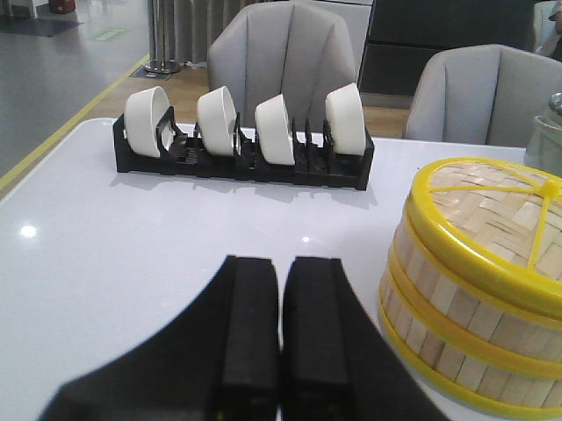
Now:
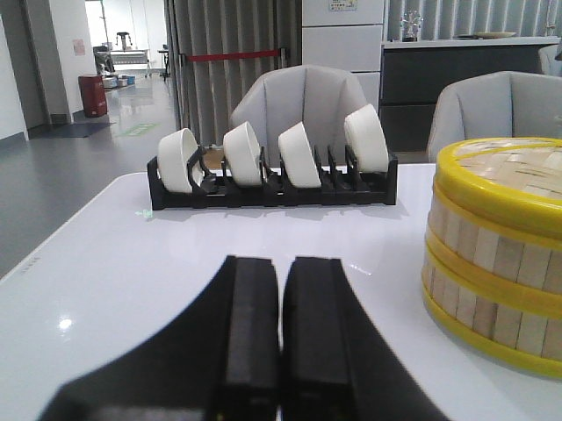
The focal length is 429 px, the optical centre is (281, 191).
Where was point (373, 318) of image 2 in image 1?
hidden
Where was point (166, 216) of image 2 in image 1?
[131, 181]
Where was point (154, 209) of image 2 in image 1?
[119, 171]
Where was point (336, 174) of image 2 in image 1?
[311, 148]
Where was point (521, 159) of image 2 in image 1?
[493, 206]
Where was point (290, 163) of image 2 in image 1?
[264, 138]
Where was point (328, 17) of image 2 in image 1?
out of view
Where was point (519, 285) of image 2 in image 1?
[468, 333]
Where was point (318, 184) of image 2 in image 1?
[291, 162]
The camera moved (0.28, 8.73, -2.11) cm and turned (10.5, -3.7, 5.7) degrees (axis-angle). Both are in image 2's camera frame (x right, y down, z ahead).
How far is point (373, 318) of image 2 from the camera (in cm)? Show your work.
In image 1: hidden, so can't triangulate
Depth ≈ 43.0 cm
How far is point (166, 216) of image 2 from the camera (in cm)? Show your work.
In image 1: (131, 181)
Lens distortion: small
With the camera's turn undone = (131, 181) rotated by (-10.5, 3.7, -5.7) degrees = (163, 273)
Parallax in y = 273 − 216 = 57 px
Pixels from centre = 273 − 191 = 82 px
Depth = (focal length × move down − pixels from centre × move ahead) ÷ parallax = (429 × 8.73 − 82 × (-2.11)) ÷ 57 = (3745.17 − (-173.02)) ÷ 57 = 3918.19 ÷ 57 = 68.7 cm
